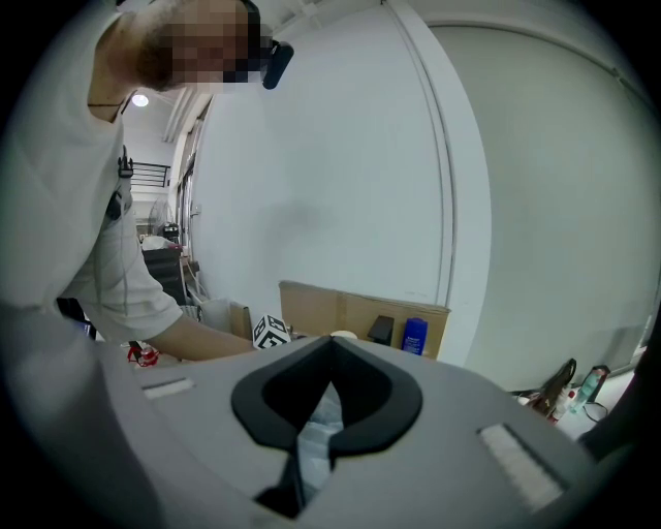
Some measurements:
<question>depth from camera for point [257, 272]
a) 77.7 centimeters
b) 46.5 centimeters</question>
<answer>a)</answer>
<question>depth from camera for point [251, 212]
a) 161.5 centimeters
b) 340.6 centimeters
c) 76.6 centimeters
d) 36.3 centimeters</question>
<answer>c)</answer>
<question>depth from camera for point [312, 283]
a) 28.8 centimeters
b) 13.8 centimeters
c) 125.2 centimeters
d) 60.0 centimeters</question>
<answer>d)</answer>
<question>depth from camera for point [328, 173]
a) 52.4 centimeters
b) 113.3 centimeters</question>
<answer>a)</answer>
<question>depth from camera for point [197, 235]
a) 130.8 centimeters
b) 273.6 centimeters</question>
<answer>a)</answer>
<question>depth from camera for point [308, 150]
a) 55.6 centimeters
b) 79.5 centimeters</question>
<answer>a)</answer>
